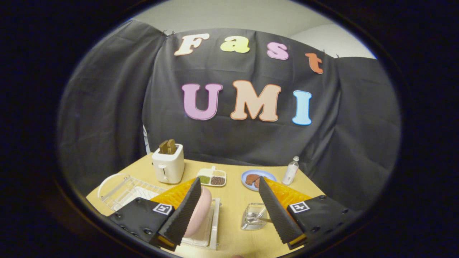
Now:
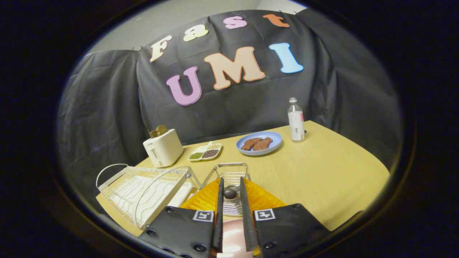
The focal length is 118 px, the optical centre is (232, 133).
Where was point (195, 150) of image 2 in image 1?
[200, 172]
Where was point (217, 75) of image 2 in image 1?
[238, 104]
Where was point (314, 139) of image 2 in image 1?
[297, 184]
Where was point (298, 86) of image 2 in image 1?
[299, 138]
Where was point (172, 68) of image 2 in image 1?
[195, 74]
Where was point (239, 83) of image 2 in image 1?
[254, 119]
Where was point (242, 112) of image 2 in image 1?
[245, 144]
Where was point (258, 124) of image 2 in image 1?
[254, 158]
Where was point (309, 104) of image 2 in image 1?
[300, 155]
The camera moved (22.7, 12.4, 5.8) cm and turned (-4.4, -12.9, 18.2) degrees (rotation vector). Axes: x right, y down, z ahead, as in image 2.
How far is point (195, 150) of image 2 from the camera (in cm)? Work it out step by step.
In image 1: (200, 172)
Lens distortion: too large to triangulate
Estimated depth ≈ 59.0 cm
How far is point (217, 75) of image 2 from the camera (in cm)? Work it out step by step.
In image 1: (238, 104)
Lens distortion: too large to triangulate
Estimated depth ≈ 69.9 cm
